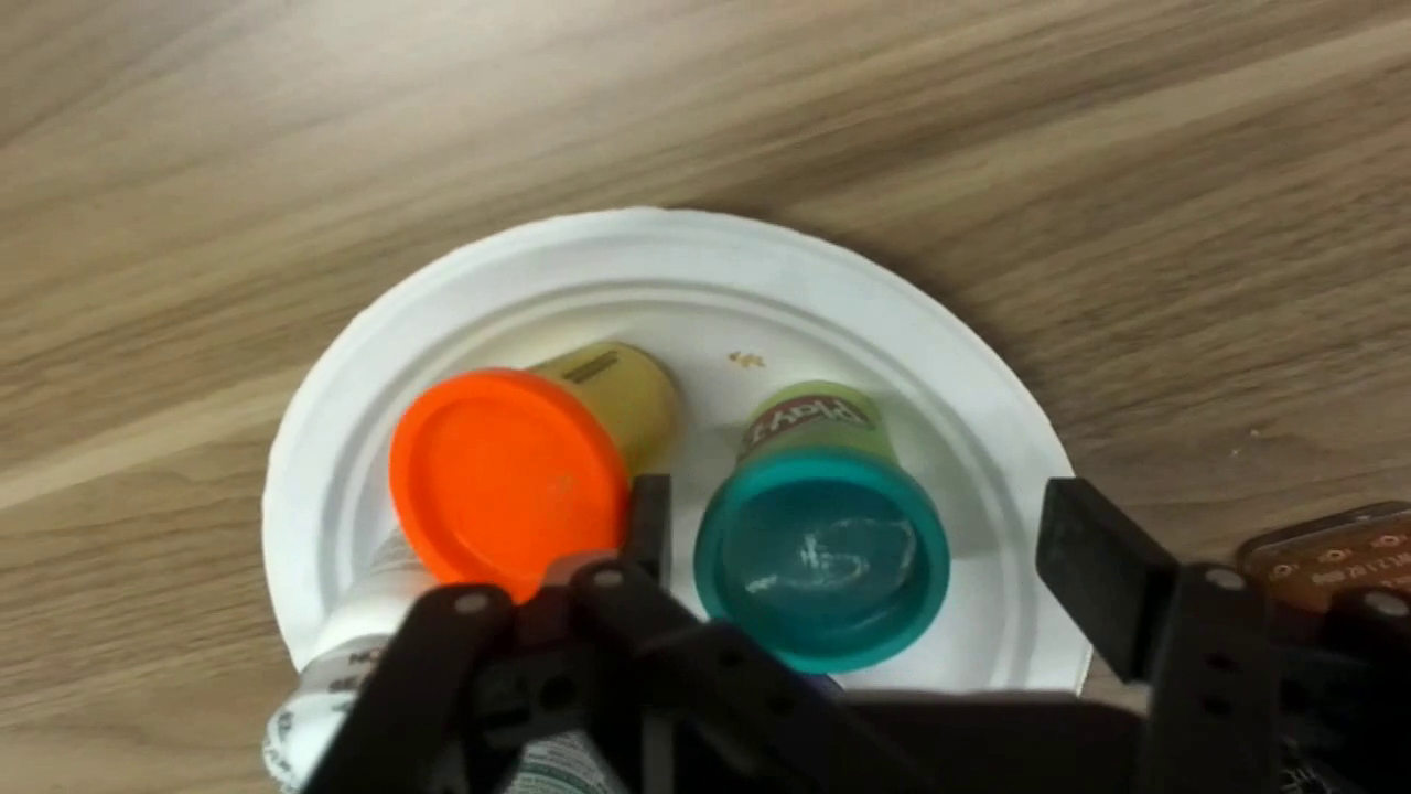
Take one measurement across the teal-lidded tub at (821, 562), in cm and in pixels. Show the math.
Physical size ≈ 4.8 cm
Opposite edges: (728, 477), (944, 593)
Size in the image = sqrt((944 - 728)^2 + (593 - 477)^2) = 245 px
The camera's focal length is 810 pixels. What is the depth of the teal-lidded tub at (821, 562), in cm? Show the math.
Distance = focal length * physical size / size in the image = 810 * 4.8 / 245 = 15.9 cm
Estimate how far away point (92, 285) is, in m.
0.21
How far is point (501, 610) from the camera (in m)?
0.11
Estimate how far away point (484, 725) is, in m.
0.11
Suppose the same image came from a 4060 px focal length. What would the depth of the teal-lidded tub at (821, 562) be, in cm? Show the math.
Distance = focal length * physical size / size in the image = 4060 * 4.8 / 245 = 79.5 cm
